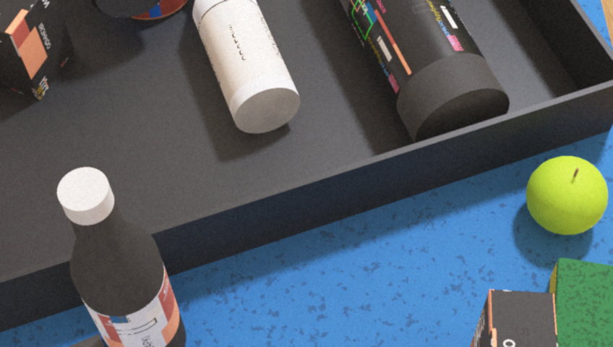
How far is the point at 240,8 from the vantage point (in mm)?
835

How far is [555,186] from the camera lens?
2.405ft

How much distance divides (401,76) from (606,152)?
20.1cm

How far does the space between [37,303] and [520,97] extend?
0.464 metres

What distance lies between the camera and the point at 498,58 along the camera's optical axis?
2.869ft

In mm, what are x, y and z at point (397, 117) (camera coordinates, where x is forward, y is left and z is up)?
(840, -83, 51)

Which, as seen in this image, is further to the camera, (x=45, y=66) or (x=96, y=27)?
(x=96, y=27)

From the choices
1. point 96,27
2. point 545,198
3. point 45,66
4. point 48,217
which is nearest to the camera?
point 545,198

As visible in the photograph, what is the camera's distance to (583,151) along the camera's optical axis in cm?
81.9

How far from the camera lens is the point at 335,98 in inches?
33.58

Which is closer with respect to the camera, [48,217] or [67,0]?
[48,217]

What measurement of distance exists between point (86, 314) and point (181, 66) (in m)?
0.261

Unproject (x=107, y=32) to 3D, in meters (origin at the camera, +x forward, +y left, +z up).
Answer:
(0.903, 0.197, 0.139)

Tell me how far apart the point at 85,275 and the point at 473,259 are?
0.332 meters

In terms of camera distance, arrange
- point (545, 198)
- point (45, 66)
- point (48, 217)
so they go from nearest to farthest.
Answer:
point (545, 198)
point (48, 217)
point (45, 66)

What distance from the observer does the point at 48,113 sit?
2.792 feet

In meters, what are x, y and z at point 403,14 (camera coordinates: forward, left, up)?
(0.794, -0.084, 0.138)

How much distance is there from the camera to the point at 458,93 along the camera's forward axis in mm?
744

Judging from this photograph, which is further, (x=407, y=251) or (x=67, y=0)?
(x=67, y=0)

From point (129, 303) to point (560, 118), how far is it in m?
0.399

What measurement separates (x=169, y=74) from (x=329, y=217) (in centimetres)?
22.2

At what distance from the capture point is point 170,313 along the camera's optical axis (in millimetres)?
666

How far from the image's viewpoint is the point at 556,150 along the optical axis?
2.689ft
